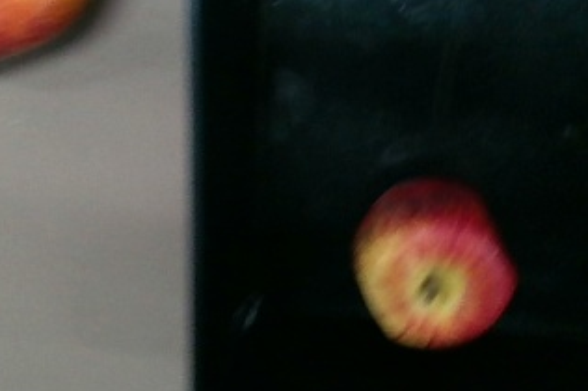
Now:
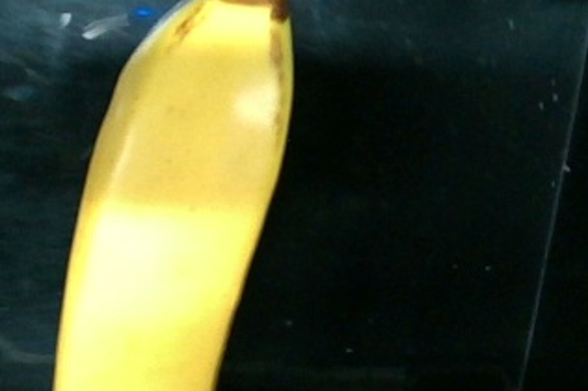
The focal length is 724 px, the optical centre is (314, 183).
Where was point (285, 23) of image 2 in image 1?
out of view
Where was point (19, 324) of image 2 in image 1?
out of view
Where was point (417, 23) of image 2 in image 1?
out of view
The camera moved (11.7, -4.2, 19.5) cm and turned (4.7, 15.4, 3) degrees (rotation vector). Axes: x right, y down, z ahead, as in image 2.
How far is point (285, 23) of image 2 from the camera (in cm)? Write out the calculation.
Same point in image 1: out of view, so can't triangulate
Estimated depth: about 14.5 cm
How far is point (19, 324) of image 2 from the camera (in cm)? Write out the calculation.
Same point in image 1: out of view, so can't triangulate
Estimated depth: about 17.3 cm
